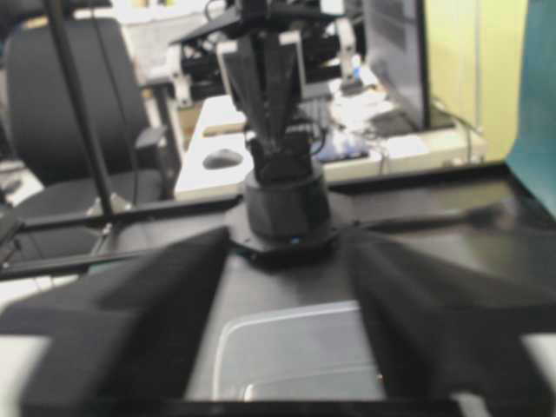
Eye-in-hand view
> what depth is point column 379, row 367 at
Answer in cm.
12.0cm.
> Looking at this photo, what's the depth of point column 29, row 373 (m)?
0.080m.
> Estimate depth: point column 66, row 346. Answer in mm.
80mm.
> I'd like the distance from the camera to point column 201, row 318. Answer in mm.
130mm.
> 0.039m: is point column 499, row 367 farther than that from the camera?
Yes.
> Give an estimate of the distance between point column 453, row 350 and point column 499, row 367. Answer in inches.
0.3in.
